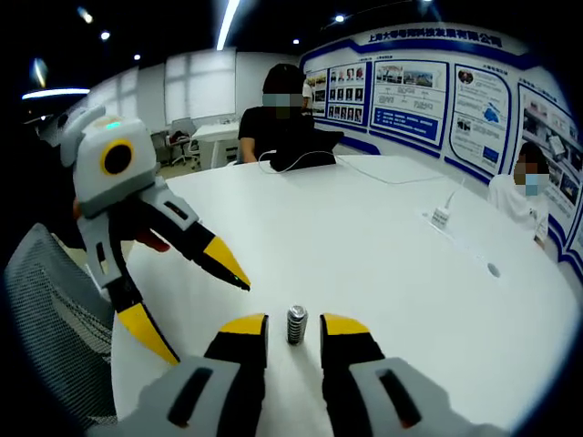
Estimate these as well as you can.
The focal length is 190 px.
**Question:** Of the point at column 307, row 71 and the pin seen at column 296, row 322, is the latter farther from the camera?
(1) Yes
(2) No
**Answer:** (2) No

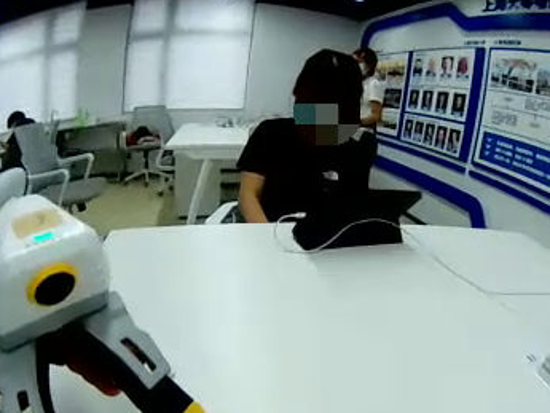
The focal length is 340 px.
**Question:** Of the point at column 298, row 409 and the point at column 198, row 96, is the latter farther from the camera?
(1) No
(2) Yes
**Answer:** (2) Yes

